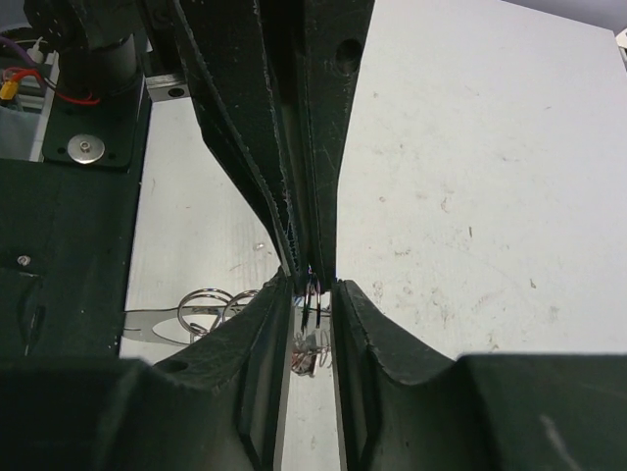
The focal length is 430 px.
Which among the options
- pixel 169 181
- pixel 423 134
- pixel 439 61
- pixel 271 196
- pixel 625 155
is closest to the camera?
pixel 271 196

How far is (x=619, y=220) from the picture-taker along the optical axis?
21.83 inches

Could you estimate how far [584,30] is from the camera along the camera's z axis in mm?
682

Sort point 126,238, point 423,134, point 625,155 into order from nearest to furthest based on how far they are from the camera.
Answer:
1. point 126,238
2. point 423,134
3. point 625,155

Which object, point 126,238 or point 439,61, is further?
point 439,61

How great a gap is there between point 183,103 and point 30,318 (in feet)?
0.77

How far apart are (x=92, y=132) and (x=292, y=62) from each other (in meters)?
0.33

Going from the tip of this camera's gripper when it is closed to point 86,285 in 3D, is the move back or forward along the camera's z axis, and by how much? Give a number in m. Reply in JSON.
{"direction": "forward", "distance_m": 0.192}

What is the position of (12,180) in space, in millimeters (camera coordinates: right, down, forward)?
(-248, -46, 351)

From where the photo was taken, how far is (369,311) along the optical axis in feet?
0.36

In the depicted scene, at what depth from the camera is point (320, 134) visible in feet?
0.41

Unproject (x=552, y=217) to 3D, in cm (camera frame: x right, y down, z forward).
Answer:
(29.6, -2.2, 52.0)

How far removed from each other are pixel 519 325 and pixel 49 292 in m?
0.45

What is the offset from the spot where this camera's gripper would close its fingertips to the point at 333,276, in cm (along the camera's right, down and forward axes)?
(0.8, -0.4, -0.1)

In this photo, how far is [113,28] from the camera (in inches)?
12.14

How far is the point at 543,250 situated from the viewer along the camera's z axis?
49.7cm

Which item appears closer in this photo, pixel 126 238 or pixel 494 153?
pixel 126 238

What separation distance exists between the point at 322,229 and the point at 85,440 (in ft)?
0.36

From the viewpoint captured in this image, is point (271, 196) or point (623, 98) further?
point (623, 98)

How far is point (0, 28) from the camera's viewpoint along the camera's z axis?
395 millimetres

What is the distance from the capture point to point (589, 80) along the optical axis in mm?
639

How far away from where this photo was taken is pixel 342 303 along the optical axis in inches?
4.59

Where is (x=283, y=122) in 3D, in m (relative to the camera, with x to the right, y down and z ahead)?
(-0.009, -0.033, 0.124)

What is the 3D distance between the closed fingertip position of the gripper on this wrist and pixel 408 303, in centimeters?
29.3

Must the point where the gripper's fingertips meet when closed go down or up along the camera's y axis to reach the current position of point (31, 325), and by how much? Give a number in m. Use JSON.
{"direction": "down", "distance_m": 0.050}

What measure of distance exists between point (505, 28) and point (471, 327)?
46.0cm

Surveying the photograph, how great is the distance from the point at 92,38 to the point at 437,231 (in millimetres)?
360
